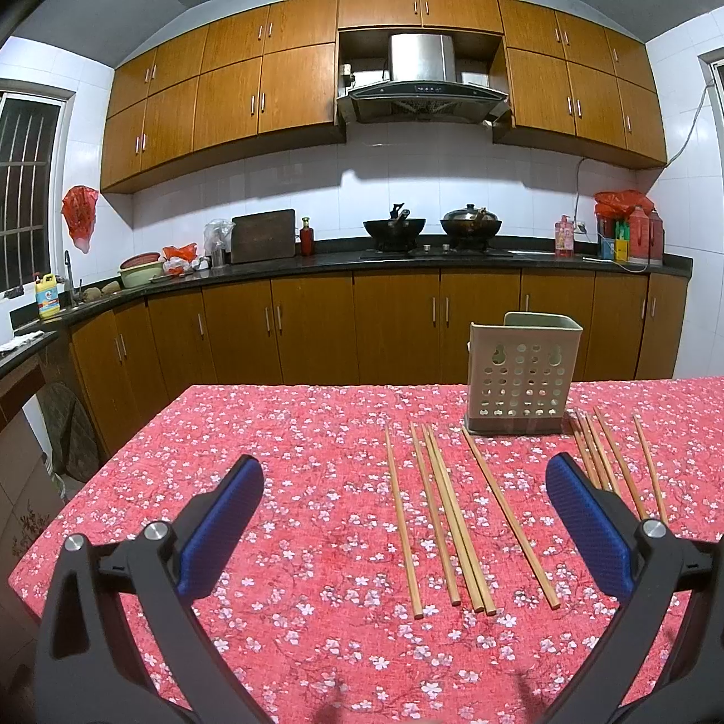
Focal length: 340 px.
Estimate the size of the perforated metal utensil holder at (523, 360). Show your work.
Physical span ≈ 15.2 cm
Opposite edges: (521, 434), (527, 312)
Span in the image = √((527 − 521)² + (434 − 312)²) = 122 px
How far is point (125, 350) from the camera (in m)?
1.206
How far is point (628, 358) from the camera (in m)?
1.607
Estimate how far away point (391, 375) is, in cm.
158.0
